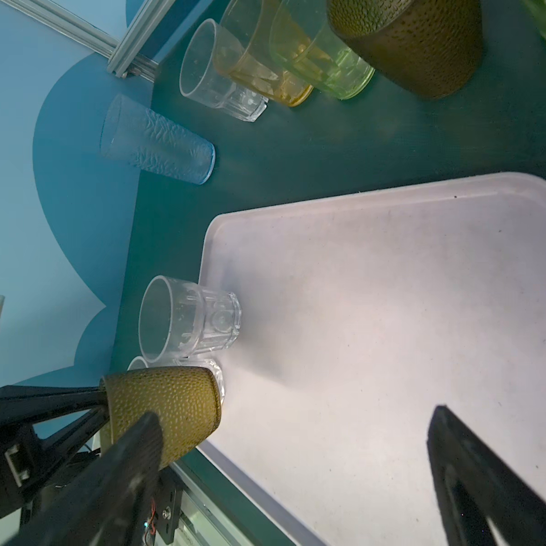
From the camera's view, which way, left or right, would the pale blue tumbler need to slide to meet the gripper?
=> right
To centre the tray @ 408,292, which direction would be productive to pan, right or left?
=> right
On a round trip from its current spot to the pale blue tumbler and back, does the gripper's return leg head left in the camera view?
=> no
